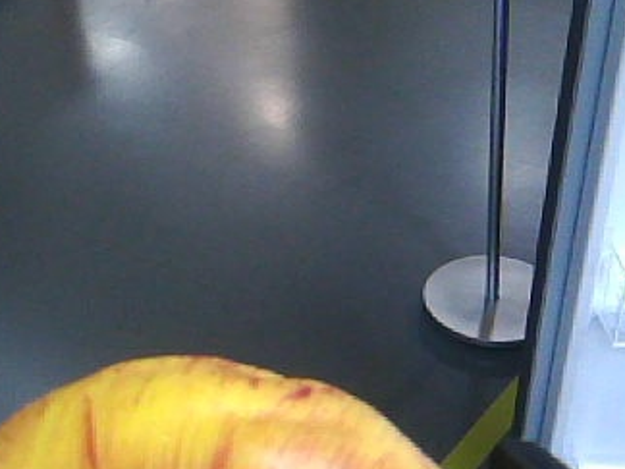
How much is the distance from the spot at pixel (110, 112) to the spot at pixel (259, 80)?
A) 7.2 ft
B) 0.7 ft
C) 1.5 ft
D) 3.3 ft
Answer:
C) 1.5 ft
quick check: the spot at pixel (259, 80) or the spot at pixel (319, 180) closer to cam?
A) the spot at pixel (319, 180)
B) the spot at pixel (259, 80)
Answer:
A) the spot at pixel (319, 180)
What's the distance from my viewpoint to the spot at pixel (110, 112)?
A) 13.3 ft
B) 6.3 ft
C) 9.1 ft
D) 19.4 ft
Answer:
C) 9.1 ft
I want the one farther from the camera, the spot at pixel (190, 93) or the spot at pixel (91, 356).
A) the spot at pixel (190, 93)
B) the spot at pixel (91, 356)
Answer:
A) the spot at pixel (190, 93)
Find the distance between the spot at pixel (145, 105) and the camera.
A) 6.5 ft
B) 9.2 ft
C) 18.7 ft
D) 13.1 ft
Answer:
B) 9.2 ft
